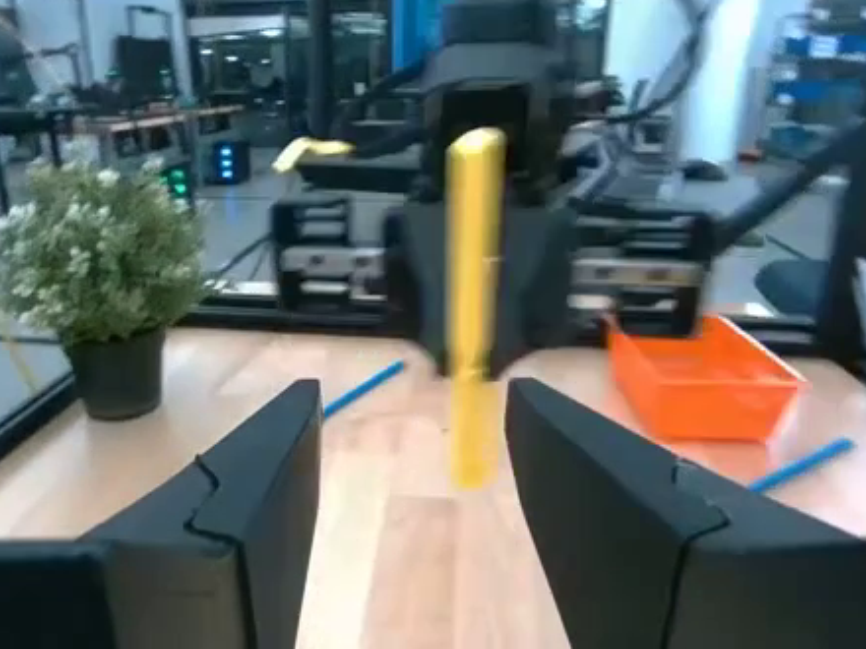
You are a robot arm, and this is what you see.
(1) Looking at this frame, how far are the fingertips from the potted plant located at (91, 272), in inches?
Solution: about 16.1 inches
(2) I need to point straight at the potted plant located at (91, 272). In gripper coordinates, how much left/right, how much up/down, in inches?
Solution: 8.1 inches left, 3.2 inches down
